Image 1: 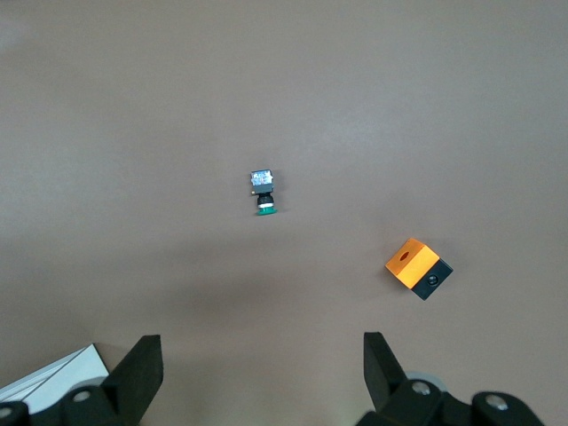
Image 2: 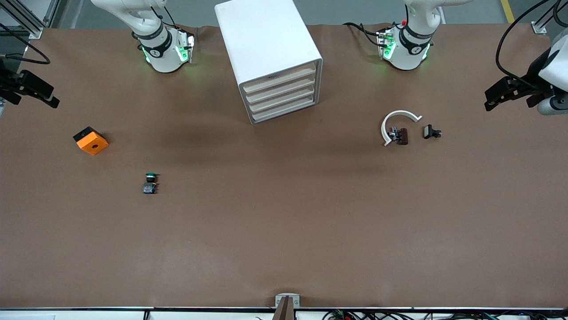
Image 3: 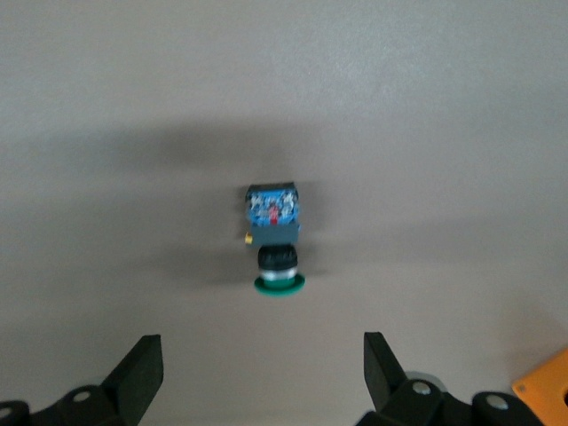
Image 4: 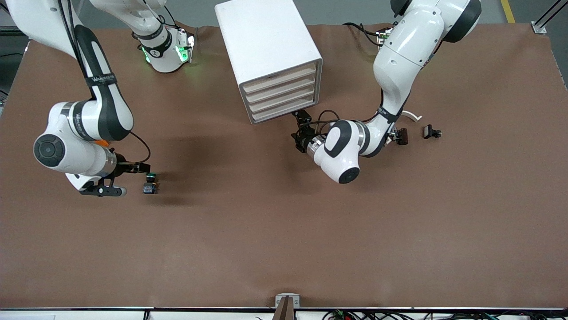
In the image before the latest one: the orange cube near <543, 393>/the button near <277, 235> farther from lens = orange cube
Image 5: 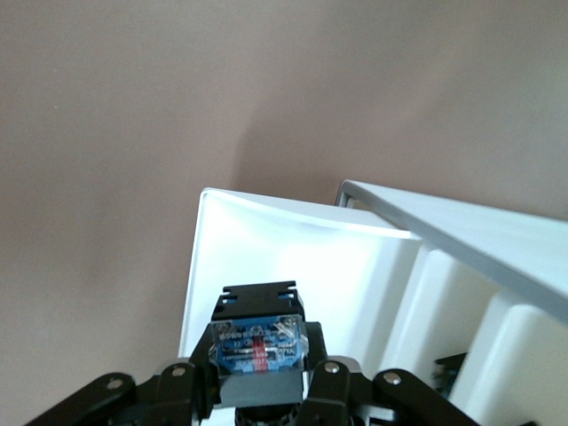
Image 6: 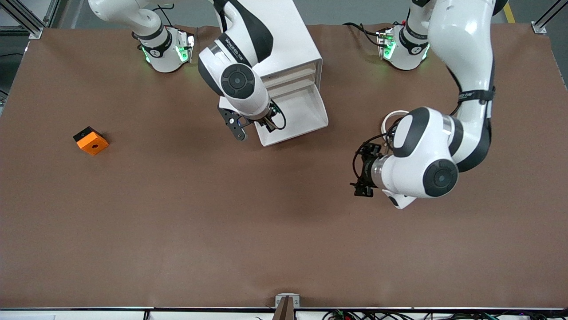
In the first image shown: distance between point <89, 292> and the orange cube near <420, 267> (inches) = 24
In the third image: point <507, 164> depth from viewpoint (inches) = 10
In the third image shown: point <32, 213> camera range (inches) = 10
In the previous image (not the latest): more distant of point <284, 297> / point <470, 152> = point <470, 152>
